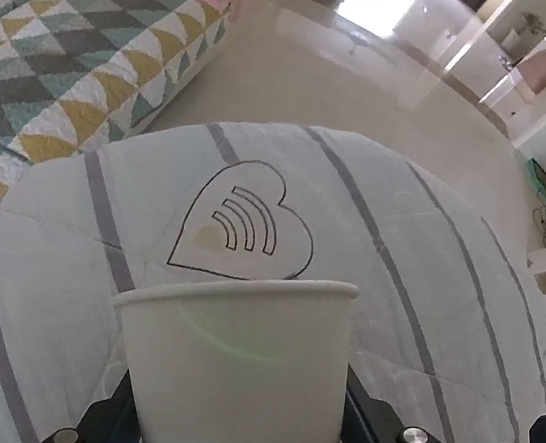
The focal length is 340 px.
Verify: point [386, 33] has smaller depth from the camera than point [86, 218]. Return a boolean. Answer: false
Verify: point [87, 330] has smaller depth from the camera than point [435, 267]. Return a boolean. Answer: true
Verify: point [42, 251] has smaller depth from the camera than point [74, 409]. Return a boolean. Answer: false
Distance of point [357, 24] from the lens in cm? Answer: 208.2 cm
How far off is point [87, 330] from point [386, 33] in cm? Answer: 271.9 cm
